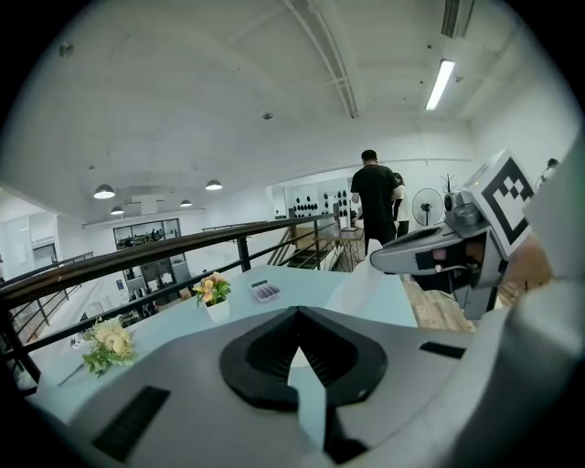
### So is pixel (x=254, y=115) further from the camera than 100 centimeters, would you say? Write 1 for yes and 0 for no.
1

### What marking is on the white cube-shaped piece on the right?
It has a black and white square marker pattern, like a fiducial tag.

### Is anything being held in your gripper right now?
No, my gripper doesn't appear to be holding anything.

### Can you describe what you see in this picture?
I see a light-coloured table with two small flower arrangements beside a dark railing, in a bright white room with people standing near a fan and another gripper device on the right.

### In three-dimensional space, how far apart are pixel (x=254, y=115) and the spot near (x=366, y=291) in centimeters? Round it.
~382 centimeters

